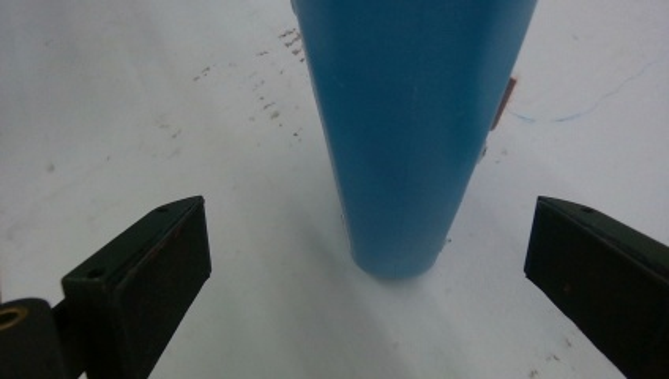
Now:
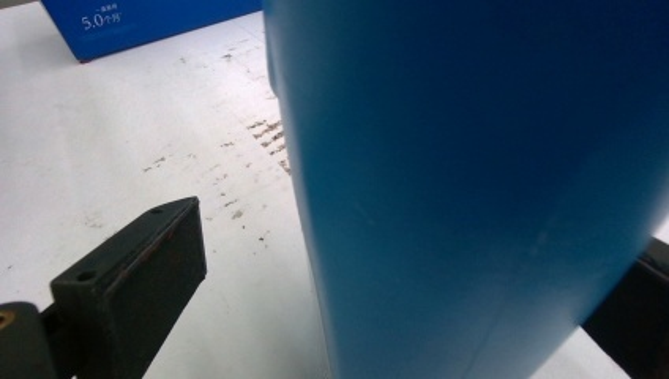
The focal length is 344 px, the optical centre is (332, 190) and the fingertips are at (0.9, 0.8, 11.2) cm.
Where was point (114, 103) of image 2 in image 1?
[158, 17]
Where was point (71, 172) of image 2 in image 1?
[136, 82]
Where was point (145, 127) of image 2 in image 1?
[189, 39]
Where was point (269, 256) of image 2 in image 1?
[302, 148]
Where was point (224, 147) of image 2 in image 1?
[260, 56]
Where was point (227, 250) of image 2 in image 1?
[269, 143]
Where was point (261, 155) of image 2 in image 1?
[292, 62]
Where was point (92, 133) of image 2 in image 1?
[145, 46]
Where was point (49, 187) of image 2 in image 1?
[121, 95]
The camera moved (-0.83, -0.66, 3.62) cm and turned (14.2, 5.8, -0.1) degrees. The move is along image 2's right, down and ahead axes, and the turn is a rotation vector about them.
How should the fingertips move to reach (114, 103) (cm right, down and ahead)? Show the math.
Same point in image 1: (158, 17)
Lens distortion: small
Corrected for the turn = (158, 17) rotated by (-14.2, -5.8, 0.1) degrees = (130, 107)
Shift in x = 130 − 114 = 16 px
Pixels from centre = 130 − 332 = -202 px
Depth = (focal length × move right − pixels from centre × move ahead) / shift = (344 × (-0.83) − (-202) × 3.62) / 16 = (-285.52 − (-731.24)) / 16 = 445.72 / 16 = 27.9 cm
Right of the camera ≈ -18.0 cm
Down from the camera ≈ -7.1 cm
From the fingertips = (right, down, depth) − fingertips = (-18.0, -7.1, 27.9) − (0.9, 0.8, 11.2) = (-18.9, -7.9, 16.7) cm
Would closing now pinch that exact spot? no
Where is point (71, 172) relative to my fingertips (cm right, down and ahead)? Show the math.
Same point in image 1: (136, 82)
Lens distortion: small
Corrected for the turn = (136, 82) rotated by (-14.2, -5.8, 0.1) degrees = (98, 166)
Shift in x = 98 − 71 = 27 px
Pixels from centre = 98 − 332 = -234 px
Depth = (focal length × move right − pixels from centre × move ahead) / shift = (344 × (-0.83) − (-234) × 3.62) / 27 = (-285.52 − (-847.08)) / 27 = 561.56 / 27 = 20.8 cm
Right of the camera ≈ -16.0 cm
Down from the camera ≈ -1.1 cm
From the fingertips = (right, down, depth) − fingertips = (-16.0, -1.1, 20.8) − (0.9, 0.8, 11.2) = (-16.9, -1.9, 9.6) cm
Would closing now pinch that exact spot? no
